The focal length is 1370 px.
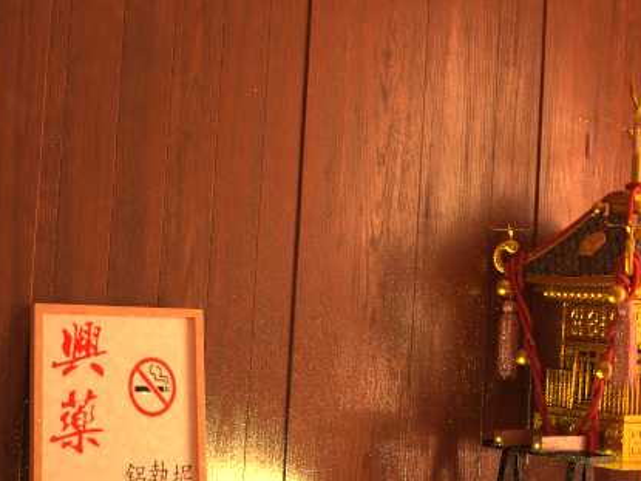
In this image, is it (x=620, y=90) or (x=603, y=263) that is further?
(x=620, y=90)

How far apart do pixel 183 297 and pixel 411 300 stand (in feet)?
2.24

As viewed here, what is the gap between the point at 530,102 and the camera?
4076 mm

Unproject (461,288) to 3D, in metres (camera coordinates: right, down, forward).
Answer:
(0.40, 0.14, 3.93)

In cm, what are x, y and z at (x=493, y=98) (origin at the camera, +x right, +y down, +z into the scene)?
(51, -42, 401)

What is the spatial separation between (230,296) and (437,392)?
2.31ft

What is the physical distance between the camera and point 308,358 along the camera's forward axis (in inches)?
144

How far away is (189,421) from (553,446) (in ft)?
3.11

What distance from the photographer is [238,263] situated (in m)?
3.58

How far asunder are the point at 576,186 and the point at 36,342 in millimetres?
1730

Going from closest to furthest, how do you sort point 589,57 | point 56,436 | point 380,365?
1. point 56,436
2. point 380,365
3. point 589,57

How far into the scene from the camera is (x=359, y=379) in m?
3.76

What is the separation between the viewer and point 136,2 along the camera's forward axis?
3453 mm

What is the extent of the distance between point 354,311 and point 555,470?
0.86 metres

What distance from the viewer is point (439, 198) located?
390cm

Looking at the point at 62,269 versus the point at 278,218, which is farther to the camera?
the point at 278,218

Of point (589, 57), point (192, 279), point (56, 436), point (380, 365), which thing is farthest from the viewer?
point (589, 57)

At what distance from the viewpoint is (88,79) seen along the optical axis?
3390mm

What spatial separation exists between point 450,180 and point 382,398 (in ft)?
2.14

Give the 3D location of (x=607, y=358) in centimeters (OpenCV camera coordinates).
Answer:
(76, 32, 358)

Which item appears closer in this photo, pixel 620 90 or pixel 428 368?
pixel 428 368

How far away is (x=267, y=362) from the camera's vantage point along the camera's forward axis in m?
3.62

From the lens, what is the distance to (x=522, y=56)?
4063 millimetres
